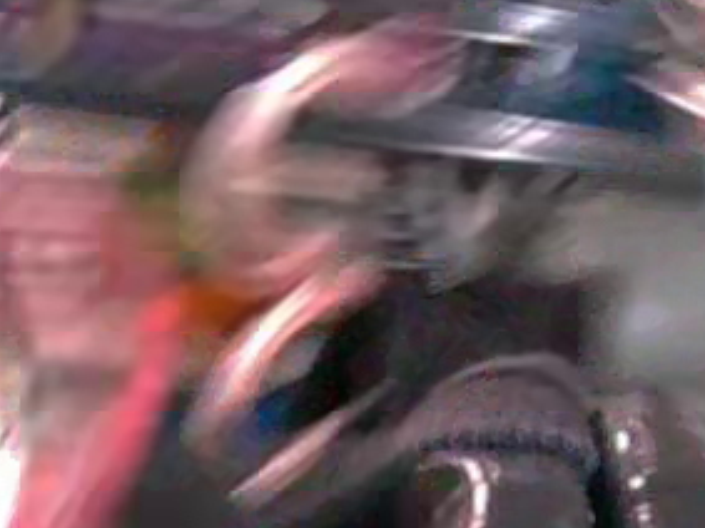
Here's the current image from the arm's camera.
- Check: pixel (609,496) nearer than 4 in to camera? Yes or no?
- yes
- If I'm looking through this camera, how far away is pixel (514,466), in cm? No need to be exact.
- 7 cm
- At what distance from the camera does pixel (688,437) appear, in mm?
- 77 mm
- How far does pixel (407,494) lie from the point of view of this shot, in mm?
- 75 mm
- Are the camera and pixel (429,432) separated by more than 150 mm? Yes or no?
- no
